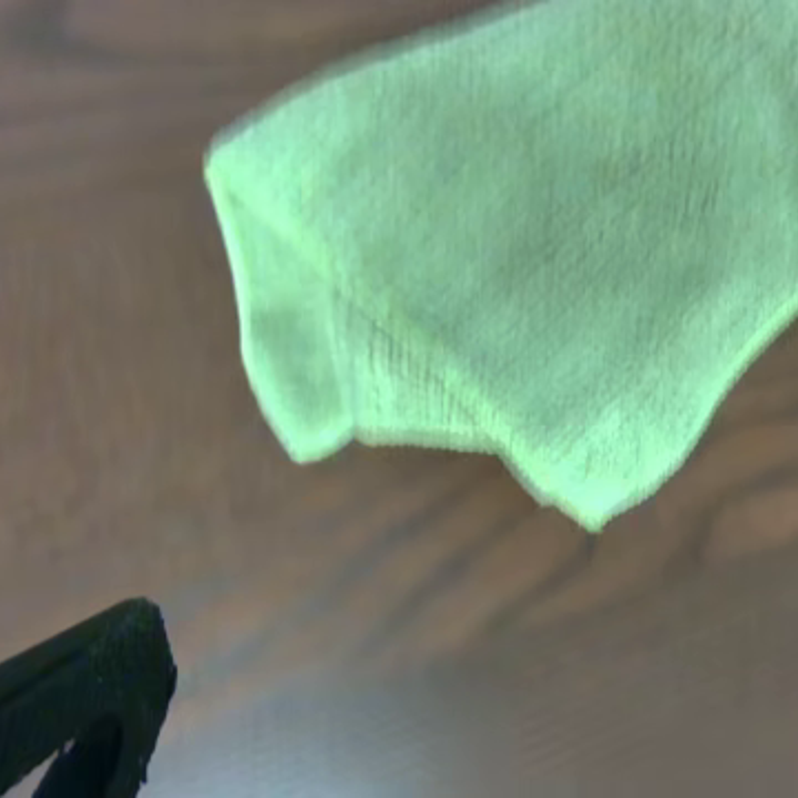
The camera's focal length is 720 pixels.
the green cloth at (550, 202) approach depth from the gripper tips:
14.7 cm
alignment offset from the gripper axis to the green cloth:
right: 1.2 cm / up: 3.4 cm
